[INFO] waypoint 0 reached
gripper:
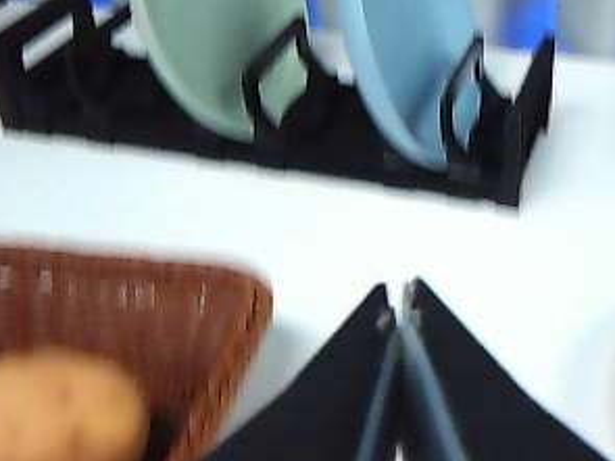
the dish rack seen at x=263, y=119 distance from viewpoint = 26.3 inches.
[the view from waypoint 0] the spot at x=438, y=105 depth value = 25.7 inches.
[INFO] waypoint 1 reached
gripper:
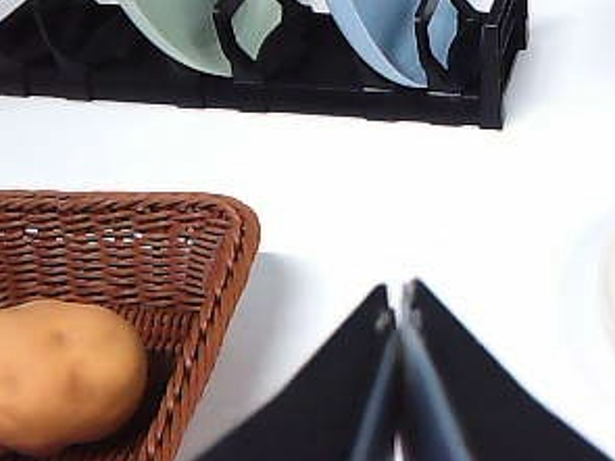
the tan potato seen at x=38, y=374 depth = 16.1 inches.
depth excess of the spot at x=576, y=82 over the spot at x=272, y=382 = 6.4 inches.
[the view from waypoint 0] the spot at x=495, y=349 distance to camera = 20.8 inches.
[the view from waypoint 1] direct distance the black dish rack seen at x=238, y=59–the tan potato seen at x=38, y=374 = 12.2 inches.
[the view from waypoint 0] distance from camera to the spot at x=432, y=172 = 25.0 inches.
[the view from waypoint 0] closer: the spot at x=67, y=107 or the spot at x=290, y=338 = The spot at x=290, y=338.
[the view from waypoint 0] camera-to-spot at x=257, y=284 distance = 19.0 inches.
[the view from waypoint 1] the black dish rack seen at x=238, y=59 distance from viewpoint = 25.9 inches.
